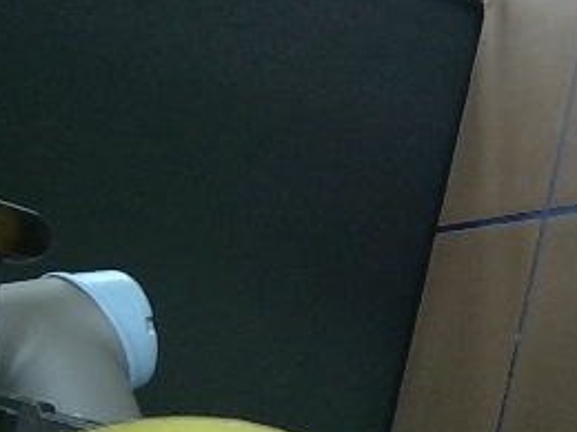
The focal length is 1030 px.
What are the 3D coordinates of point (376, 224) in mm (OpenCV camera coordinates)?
(123, 13, 1436)

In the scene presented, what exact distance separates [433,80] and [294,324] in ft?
1.311

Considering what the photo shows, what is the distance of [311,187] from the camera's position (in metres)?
1.431

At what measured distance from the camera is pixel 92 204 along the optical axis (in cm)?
139.9

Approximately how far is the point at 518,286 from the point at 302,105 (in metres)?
0.486

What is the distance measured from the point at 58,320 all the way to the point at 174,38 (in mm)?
909

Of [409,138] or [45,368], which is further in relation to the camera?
[409,138]

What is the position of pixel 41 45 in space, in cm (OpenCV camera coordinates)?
(-32.5, -22.6, 140.1)

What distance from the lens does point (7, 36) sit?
1.397 meters

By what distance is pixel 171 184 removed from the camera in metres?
1.411

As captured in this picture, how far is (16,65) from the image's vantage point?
4.580ft

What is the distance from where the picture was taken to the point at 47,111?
4.586 feet

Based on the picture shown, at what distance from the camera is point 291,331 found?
141.5 cm

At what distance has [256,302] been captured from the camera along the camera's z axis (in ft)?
4.637

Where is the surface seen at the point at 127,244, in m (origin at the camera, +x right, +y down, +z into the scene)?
(-0.214, 0.039, 1.401)

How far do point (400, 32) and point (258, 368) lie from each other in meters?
0.515

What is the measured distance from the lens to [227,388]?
1402 mm

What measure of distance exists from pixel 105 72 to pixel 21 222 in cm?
96.0

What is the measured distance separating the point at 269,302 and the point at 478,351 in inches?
14.25

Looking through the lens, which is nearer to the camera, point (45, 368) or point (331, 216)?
point (45, 368)
